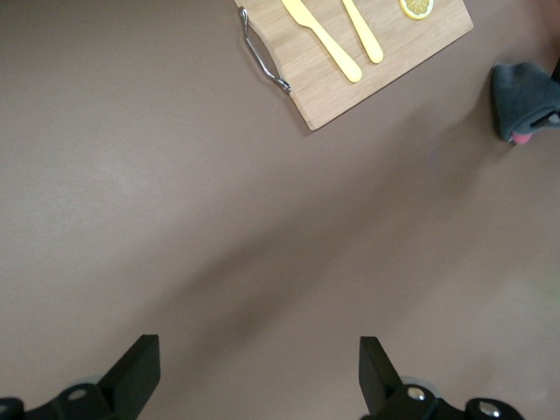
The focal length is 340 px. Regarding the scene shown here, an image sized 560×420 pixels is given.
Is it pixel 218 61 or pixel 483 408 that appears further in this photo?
pixel 218 61

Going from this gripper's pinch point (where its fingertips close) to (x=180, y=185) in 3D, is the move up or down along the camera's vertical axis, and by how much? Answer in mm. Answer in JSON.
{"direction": "up", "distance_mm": 98}

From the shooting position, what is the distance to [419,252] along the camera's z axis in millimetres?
539

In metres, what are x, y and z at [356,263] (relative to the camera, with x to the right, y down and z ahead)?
(0.109, 0.074, 0.501)

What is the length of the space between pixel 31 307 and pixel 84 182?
0.15 metres

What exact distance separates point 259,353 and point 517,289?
0.49m

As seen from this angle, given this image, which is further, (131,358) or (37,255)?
(37,255)

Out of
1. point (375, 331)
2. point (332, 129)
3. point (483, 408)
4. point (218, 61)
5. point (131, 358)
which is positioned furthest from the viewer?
point (375, 331)

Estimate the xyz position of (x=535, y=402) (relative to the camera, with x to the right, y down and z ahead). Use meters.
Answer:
(0.475, 0.356, 0.635)

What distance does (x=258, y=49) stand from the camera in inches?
17.45

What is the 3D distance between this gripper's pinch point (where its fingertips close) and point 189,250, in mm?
279

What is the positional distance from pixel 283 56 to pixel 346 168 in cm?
17.6

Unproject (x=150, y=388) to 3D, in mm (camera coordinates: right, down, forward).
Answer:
(-55, 72, 139)

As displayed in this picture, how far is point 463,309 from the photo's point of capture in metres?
0.57

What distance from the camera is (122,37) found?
39.1cm

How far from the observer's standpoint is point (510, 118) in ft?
1.81

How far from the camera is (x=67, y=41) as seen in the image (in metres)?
0.37

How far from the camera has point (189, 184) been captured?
16.54 inches

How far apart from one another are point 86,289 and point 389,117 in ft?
1.54

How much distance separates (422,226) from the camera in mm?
539

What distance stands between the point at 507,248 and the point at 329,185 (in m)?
0.37

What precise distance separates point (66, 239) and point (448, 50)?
617mm

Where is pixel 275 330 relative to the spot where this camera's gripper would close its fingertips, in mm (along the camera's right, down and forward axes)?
(0, 97, 297)

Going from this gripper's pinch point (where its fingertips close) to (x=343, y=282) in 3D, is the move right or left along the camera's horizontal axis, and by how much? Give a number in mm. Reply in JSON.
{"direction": "right", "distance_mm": 99}

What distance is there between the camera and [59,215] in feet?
1.23

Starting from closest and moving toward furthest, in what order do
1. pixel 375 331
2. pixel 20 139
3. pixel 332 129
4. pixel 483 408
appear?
pixel 483 408
pixel 20 139
pixel 332 129
pixel 375 331
